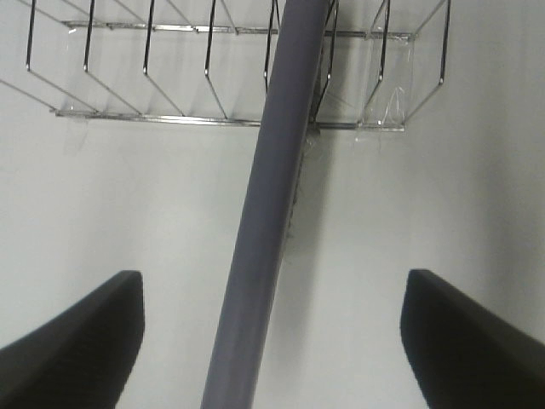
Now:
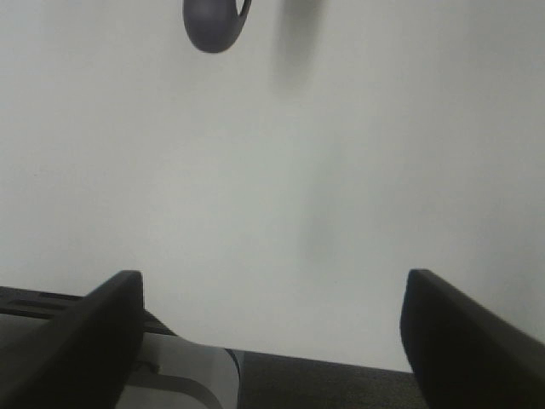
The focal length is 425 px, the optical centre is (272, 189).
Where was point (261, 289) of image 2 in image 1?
out of view
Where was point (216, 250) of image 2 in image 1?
out of view
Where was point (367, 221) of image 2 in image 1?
out of view
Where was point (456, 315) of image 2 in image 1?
on the gripper
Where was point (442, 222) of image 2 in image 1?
out of view
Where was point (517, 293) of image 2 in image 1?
out of view
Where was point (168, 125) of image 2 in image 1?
out of view
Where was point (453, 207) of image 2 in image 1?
out of view
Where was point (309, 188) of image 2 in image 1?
out of view
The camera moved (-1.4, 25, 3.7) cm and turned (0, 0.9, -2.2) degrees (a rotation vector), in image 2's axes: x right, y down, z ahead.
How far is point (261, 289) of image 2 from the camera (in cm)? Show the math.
In image 1: out of view, so can't triangulate
Depth ≈ 31.6 cm
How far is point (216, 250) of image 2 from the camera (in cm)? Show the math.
In image 1: out of view, so can't triangulate
Depth ≈ 31.7 cm
